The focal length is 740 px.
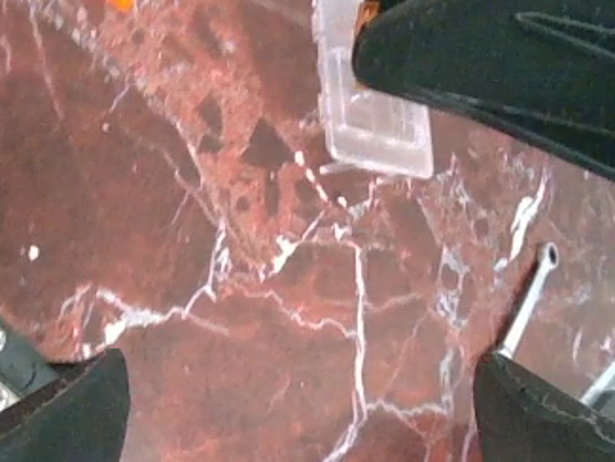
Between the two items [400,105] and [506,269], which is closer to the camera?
[400,105]

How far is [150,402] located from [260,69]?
154mm

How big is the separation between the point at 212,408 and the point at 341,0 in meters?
0.193

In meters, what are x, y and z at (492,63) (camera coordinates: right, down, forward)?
(0.037, -0.033, 0.150)

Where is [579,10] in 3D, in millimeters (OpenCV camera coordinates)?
(51, -41, 141)

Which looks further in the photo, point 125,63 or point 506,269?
point 506,269

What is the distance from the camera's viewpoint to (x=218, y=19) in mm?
315

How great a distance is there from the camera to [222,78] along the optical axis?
310 millimetres

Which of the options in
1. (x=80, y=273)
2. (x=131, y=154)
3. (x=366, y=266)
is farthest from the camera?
(x=366, y=266)

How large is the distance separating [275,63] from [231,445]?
16.8cm

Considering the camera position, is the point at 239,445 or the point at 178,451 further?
the point at 239,445

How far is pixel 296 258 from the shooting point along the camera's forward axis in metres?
0.326

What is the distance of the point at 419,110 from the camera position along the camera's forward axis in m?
0.380

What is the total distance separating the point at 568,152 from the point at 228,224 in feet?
0.558

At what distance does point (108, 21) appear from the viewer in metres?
0.272

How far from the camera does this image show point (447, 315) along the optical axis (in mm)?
410

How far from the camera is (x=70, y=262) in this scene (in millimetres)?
243

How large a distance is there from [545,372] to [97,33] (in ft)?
1.192

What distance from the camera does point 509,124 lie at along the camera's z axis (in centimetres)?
15.5

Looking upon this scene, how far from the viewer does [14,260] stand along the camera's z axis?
0.751 ft

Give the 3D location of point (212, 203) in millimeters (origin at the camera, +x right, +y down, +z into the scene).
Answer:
(-38, -11, 295)

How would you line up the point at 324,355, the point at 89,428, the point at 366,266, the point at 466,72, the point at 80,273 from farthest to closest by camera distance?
1. the point at 366,266
2. the point at 324,355
3. the point at 80,273
4. the point at 466,72
5. the point at 89,428

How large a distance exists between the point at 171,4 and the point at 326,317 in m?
0.147
